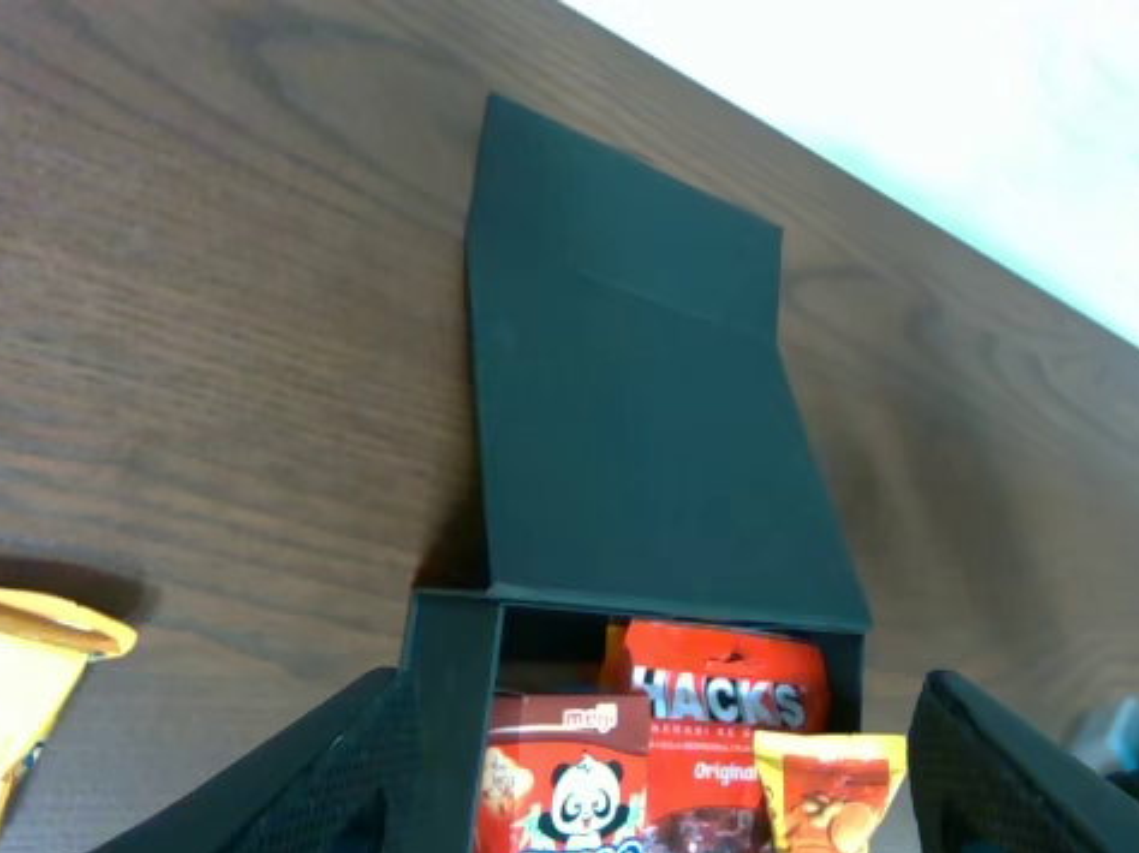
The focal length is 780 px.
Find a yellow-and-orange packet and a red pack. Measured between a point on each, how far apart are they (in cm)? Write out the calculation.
Yellow-and-orange packet: at (832, 777), depth: about 33.2 cm
Red pack: at (565, 758), depth: about 27.7 cm
Gap in the image plane: about 11.2 cm
Depth gap = 33.2 - 27.7 = 5.5 cm
Distance = sqrt(gap in the image plane^2 + depth gap^2) = sqrt(11.2^2 + 5.5^2) = 12.5 cm
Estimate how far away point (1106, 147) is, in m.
0.52
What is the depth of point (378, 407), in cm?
33.2
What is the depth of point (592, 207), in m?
0.41
